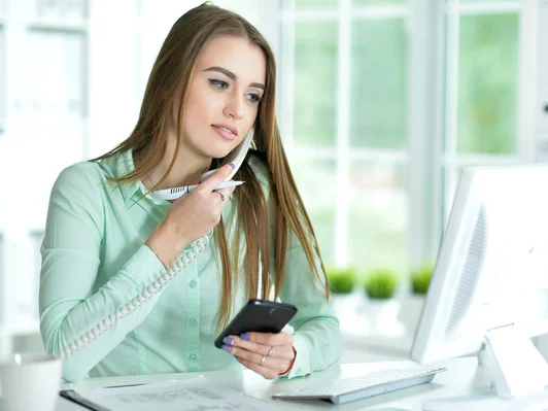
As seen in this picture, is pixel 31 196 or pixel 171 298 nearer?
pixel 171 298

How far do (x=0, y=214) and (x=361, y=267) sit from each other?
5.28ft

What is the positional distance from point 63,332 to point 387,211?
3.76 meters

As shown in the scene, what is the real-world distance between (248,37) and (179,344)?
2.19 ft

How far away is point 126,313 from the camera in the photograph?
9.25ft

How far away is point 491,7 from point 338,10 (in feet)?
2.62

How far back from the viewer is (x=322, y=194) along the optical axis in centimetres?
670

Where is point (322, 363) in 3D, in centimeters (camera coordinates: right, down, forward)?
(10, 31, 311)

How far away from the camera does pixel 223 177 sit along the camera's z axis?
3.05 metres

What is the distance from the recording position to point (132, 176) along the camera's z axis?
3252 millimetres

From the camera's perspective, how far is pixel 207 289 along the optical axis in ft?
10.9

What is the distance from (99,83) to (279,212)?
2.86 metres

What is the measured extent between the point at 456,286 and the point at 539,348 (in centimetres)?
284

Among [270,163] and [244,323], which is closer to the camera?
[244,323]

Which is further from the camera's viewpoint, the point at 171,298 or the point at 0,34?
the point at 0,34

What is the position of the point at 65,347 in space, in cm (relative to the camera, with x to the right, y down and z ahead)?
(-37, 25, 279)

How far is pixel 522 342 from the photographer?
2.69m

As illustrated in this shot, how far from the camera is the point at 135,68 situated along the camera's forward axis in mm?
6480

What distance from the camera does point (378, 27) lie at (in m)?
6.42

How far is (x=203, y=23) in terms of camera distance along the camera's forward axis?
3.29 meters

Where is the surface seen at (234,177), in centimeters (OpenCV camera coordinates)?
(-9, -6, 357)

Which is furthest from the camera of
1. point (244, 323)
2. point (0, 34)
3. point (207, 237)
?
point (0, 34)

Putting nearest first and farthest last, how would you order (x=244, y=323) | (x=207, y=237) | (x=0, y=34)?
1. (x=244, y=323)
2. (x=207, y=237)
3. (x=0, y=34)
